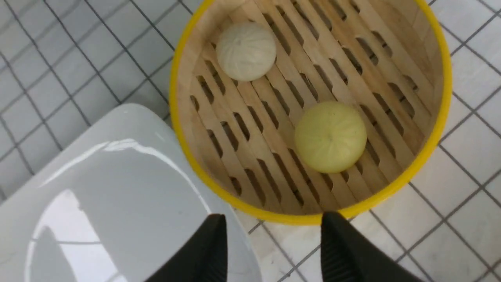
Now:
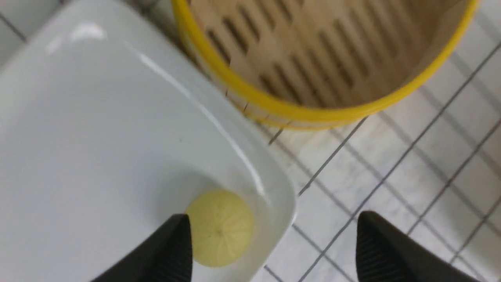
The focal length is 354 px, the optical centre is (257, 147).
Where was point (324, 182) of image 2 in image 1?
[304, 274]
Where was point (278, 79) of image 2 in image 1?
[261, 175]
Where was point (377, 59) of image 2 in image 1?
[352, 166]
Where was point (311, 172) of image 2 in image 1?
[293, 261]
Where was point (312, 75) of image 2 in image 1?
[292, 174]
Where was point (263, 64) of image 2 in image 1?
[249, 161]
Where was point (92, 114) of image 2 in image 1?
[124, 187]
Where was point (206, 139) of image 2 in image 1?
hidden
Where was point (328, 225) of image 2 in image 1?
out of view
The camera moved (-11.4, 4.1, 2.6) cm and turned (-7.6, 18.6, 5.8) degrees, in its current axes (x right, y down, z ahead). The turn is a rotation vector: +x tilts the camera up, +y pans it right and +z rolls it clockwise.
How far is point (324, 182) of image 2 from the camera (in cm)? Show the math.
Match in image 1: (304, 274)
Lens distortion: small
With the camera's turn undone = (304, 274) rotated by (7.6, -18.6, -5.8) degrees = (198, 224)
Parallax in x = 198 - 324 = -126 px
Pixels from centre = 198 - 257 = -59 px
Depth = (focal length * move right - pixels from centre * move ahead) / parallax = (354 * (-11.4) - (-59) * 2.6) / (-126) = (-4035.6 - (-153.4)) / (-126) = -3882.2 / (-126) = 30.8 cm
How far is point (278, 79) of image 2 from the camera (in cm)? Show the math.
Match in image 1: (261, 175)
Lens distortion: small
With the camera's turn undone = (261, 175) rotated by (7.6, -18.6, -5.8) degrees = (143, 133)
Parallax in x = 143 - 278 = -135 px
Pixels from centre = 143 - 257 = -114 px
Depth = (focal length * move right - pixels from centre * move ahead) / parallax = (354 * (-11.4) - (-114) * 2.6) / (-135) = (-4035.6 - (-296.4)) / (-135) = -3739.2 / (-135) = 27.7 cm
